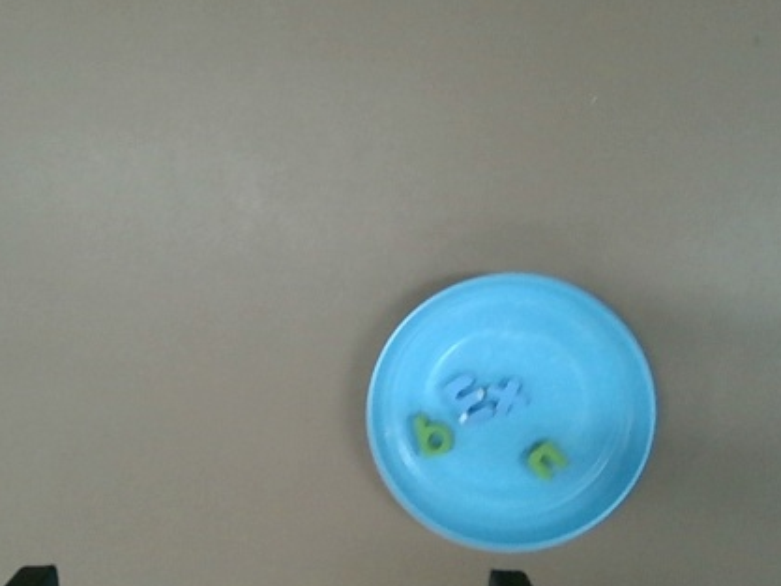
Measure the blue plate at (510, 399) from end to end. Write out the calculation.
Real size ≈ 19.9 cm
Opposite edges: (368, 412), (654, 412)
Apparent size = 654 - 368 = 286 px
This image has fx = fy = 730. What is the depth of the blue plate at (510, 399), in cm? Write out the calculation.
Distance from the camera = focal length × real size / apparent size = 730 × 19.9 / 286 = 50.8 cm
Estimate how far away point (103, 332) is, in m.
0.573
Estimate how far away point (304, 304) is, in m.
0.549
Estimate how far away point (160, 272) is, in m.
0.562
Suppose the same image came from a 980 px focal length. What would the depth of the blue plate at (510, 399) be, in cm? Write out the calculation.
Distance from the camera = focal length × real size / apparent size = 980 × 19.9 / 286 = 68.2 cm
